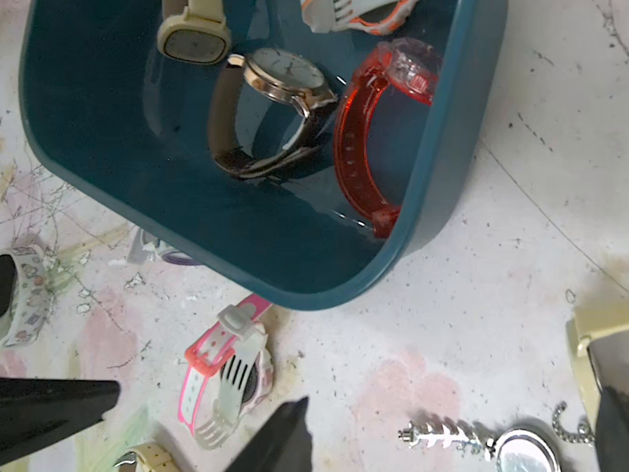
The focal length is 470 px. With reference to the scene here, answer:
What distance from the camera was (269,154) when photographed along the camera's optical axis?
26.8 centimetres

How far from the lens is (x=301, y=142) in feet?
0.77

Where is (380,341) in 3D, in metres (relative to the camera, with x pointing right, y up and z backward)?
(0.034, -0.046, -0.234)

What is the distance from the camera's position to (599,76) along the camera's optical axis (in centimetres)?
15.7

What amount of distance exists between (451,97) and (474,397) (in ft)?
0.42

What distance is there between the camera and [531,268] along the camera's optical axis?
0.18 meters

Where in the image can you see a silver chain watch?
[524,460]

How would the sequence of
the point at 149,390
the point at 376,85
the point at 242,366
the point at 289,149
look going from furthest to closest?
the point at 149,390
the point at 242,366
the point at 289,149
the point at 376,85

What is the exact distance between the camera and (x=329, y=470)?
0.26m

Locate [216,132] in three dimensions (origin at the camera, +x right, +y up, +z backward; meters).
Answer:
(-0.046, 0.050, -0.260)

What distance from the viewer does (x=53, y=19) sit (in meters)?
0.28

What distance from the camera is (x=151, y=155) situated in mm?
301

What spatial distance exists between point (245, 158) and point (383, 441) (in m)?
0.15

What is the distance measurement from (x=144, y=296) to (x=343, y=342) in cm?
15.3

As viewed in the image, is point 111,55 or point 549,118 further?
point 111,55

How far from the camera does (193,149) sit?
303mm

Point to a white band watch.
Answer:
(1,287)

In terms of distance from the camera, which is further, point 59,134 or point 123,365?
point 123,365

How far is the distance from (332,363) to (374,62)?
14.0 centimetres
